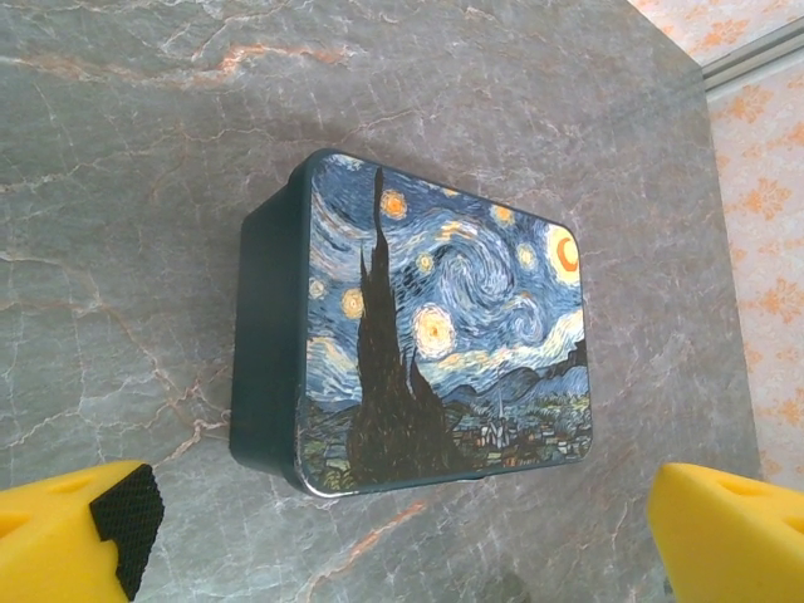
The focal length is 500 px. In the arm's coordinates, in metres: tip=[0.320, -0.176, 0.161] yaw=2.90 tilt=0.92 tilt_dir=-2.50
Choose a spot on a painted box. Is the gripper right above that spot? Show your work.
Painted box: pixel (440, 341)
Going straight down, the gripper lands at: (178, 445)
Error right in the picture: about 0.081 m
Error up in the picture: about 0.042 m
Picture right, in the arm's axes = (cos(yaw), sin(yaw)) = (cos(2.90), sin(2.90)) = (-0.971, 0.239)
Picture up, in the arm's axes = (-sin(yaw), cos(yaw)) = (-0.239, -0.971)
Move = error right * picture right + error up * picture up = 0.081 * (-0.971, 0.239) + 0.042 * (-0.239, -0.971) = (-0.089, -0.021) m
Target = tip + move = (0.320, -0.176) + (-0.089, -0.021) = (0.231, -0.197) m
Length of the move = sqrt((-0.089)^2 + (-0.021)^2) = 0.091 m
Lined up (within 0.02 m)? 0.091 >= 0.02, so no
